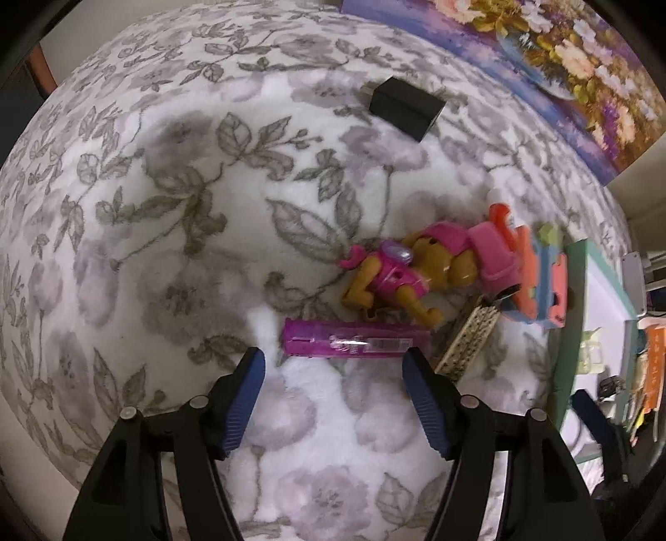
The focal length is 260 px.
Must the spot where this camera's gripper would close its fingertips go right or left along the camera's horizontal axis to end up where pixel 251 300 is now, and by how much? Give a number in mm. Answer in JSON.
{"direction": "left", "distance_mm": 44}

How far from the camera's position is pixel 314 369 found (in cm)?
13.4

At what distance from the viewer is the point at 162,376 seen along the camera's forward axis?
11.9cm

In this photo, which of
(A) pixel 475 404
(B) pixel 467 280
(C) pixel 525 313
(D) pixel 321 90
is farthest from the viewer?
(D) pixel 321 90

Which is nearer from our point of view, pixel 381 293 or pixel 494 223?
pixel 381 293

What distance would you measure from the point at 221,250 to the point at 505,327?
20.2cm

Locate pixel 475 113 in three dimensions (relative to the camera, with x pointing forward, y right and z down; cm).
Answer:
(19.3, 15.1, -18.2)

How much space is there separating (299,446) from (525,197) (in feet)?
0.917

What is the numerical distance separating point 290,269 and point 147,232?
9.9 cm

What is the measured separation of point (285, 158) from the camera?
154 millimetres

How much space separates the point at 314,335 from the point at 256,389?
39 millimetres

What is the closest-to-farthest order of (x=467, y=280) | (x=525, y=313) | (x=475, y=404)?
(x=475, y=404)
(x=467, y=280)
(x=525, y=313)

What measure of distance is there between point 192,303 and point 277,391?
6.9 cm

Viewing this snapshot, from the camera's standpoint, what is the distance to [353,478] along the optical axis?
125mm

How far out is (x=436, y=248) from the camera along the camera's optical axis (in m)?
0.124

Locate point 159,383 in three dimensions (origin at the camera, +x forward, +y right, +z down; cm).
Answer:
(11.8, -10.1, 5.7)

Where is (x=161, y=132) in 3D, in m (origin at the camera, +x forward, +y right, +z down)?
(0.142, -0.135, -0.122)

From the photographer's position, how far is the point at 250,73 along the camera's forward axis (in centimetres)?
16.5

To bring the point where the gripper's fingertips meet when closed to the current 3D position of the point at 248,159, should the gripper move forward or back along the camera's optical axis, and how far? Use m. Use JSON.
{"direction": "forward", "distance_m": 0.019}

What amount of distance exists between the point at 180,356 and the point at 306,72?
0.230 m

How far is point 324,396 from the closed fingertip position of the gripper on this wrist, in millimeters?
26

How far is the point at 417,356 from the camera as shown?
10.6 cm

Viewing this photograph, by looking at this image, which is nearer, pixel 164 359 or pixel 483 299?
pixel 164 359

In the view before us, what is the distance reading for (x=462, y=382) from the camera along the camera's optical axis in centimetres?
14.7

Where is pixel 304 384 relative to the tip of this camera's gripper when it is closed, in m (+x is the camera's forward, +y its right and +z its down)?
(0.002, -0.015, 0.019)

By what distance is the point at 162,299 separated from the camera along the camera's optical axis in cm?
12.7

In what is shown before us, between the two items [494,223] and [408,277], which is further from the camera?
[494,223]
